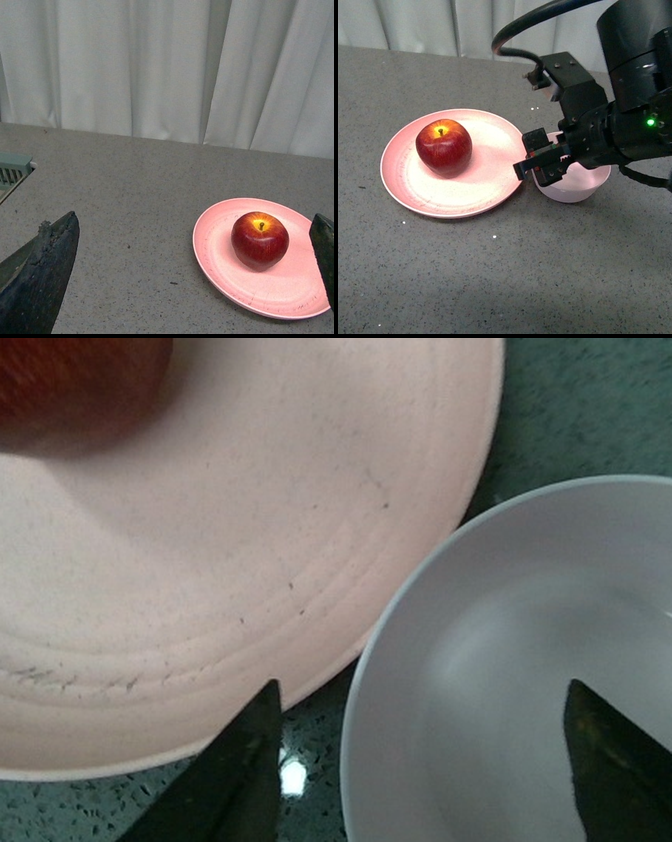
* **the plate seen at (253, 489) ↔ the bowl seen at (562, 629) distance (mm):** 95
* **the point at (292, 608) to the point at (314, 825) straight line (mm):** 57
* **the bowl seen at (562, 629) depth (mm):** 162
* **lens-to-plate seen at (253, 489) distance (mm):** 181
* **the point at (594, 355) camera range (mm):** 177
